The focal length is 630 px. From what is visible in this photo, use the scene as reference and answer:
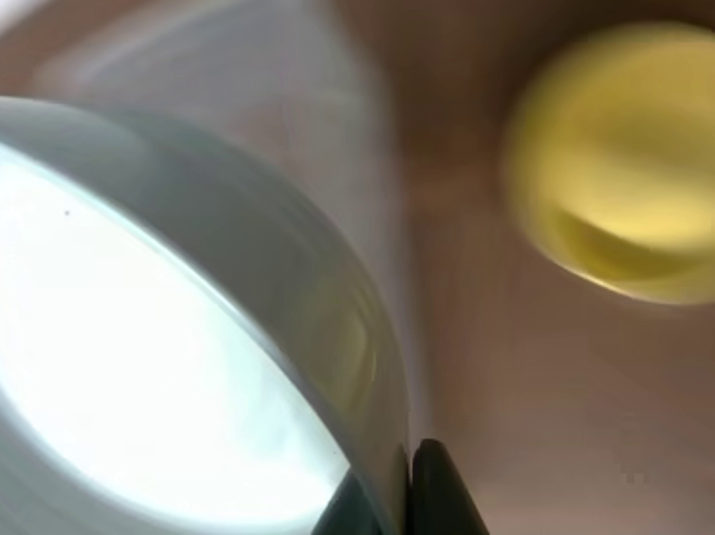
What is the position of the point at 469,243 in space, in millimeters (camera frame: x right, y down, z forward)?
(63, -14, 349)

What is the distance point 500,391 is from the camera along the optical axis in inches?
12.90

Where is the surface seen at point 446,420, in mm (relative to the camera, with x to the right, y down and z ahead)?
(49, 83, 339)

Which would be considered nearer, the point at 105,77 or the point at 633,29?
the point at 633,29

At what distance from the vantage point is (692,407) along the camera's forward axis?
282 millimetres

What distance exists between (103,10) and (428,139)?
1.119ft

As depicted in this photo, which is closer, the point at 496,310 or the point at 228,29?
the point at 496,310

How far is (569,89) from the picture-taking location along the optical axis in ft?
1.091

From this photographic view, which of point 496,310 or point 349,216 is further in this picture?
point 349,216

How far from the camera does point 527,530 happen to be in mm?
309

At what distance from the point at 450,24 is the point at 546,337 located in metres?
0.199

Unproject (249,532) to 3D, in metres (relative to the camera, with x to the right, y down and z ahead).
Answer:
(-0.025, 0.061, 0.146)

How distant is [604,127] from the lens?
320mm

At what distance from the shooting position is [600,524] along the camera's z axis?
293 millimetres

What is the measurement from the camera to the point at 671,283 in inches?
11.56

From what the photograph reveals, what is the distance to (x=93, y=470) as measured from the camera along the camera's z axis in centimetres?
15.3

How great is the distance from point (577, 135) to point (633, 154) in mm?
31

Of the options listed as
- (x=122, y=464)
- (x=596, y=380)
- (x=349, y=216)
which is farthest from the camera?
(x=349, y=216)

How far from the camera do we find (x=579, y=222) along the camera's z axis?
1.045 feet

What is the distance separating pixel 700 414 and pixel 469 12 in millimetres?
258

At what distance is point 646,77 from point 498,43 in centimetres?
8.9

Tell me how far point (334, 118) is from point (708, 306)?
247mm

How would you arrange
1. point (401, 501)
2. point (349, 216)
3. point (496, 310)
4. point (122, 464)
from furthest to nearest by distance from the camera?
1. point (349, 216)
2. point (496, 310)
3. point (122, 464)
4. point (401, 501)
